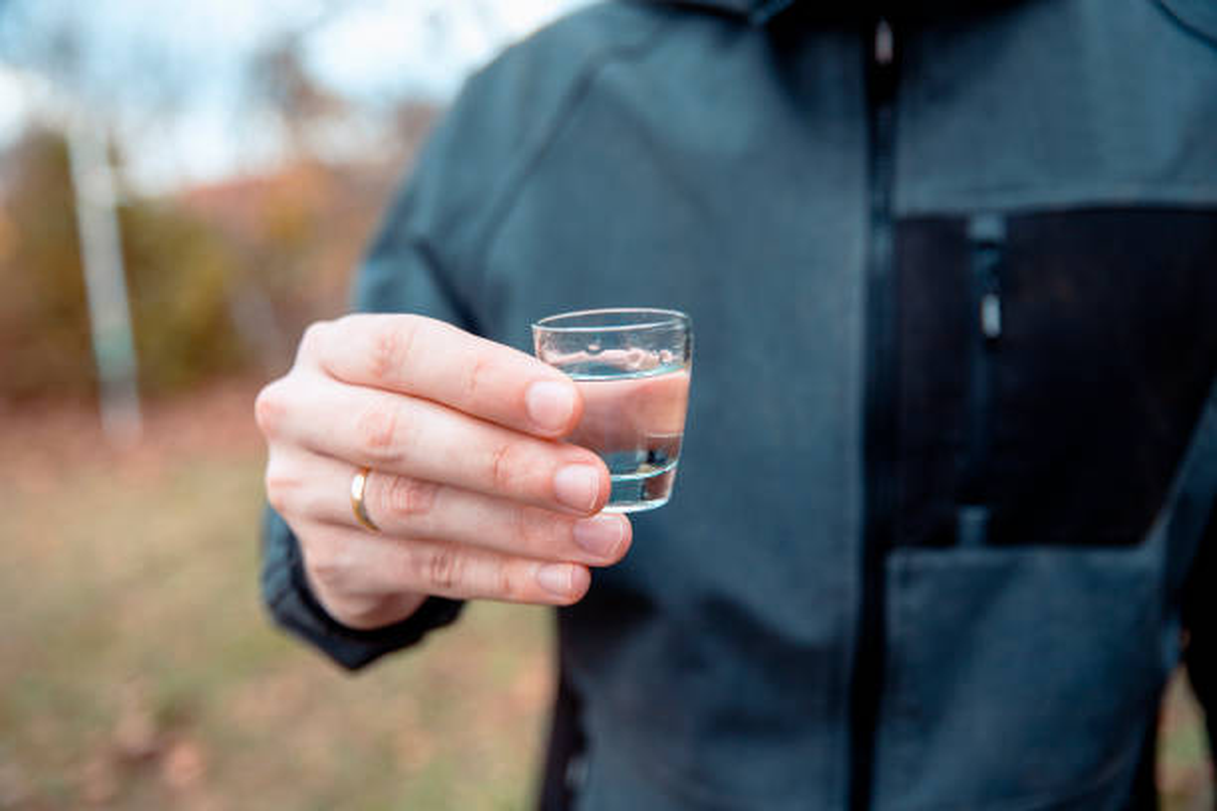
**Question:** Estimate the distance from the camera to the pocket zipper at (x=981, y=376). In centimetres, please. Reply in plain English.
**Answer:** 41.9 centimeters.

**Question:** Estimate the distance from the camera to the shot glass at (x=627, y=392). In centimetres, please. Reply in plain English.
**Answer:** 31.7 centimeters.

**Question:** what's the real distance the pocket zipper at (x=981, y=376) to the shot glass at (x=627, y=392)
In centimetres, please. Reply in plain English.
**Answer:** I get 17.8 centimeters.

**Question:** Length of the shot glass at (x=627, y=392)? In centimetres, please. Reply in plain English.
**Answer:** Approximately 6.3 centimeters.

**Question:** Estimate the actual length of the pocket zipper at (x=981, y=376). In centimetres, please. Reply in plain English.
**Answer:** Around 13.4 centimeters, longest side.

